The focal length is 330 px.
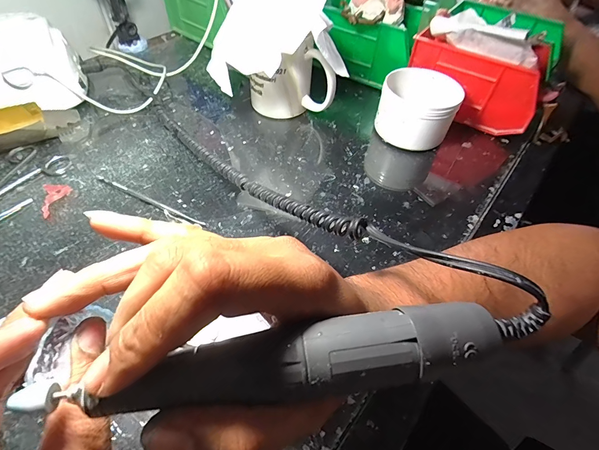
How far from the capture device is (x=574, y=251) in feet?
0.787

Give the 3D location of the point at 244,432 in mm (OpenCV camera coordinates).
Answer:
(-17, 66, 104)

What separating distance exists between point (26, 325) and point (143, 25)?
2.031ft

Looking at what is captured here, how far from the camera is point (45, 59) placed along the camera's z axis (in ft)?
1.295

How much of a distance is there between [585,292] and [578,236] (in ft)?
0.153

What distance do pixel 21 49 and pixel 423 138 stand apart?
1.581 ft

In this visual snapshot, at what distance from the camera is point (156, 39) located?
0.570 metres

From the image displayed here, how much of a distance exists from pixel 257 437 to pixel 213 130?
0.375 meters

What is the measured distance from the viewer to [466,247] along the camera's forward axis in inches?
9.62

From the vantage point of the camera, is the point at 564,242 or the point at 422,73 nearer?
the point at 564,242

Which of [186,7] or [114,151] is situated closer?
[114,151]

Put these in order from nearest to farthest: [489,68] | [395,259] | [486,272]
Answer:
[486,272]
[395,259]
[489,68]

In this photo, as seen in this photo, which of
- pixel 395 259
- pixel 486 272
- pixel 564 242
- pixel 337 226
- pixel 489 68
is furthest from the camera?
pixel 489 68

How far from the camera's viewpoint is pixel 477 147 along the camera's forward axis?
0.417m

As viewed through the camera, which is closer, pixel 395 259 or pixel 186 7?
pixel 395 259

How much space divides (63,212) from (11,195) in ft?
0.197

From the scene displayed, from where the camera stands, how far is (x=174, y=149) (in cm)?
39.1

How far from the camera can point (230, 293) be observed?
97 mm

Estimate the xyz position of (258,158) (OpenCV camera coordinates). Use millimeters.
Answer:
(-48, -78, 387)

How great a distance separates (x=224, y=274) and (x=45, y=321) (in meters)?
0.081

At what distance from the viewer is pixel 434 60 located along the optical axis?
0.417 metres

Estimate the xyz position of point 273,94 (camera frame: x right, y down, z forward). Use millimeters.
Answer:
(-32, -164, 412)

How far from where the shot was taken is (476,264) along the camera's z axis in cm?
14.2
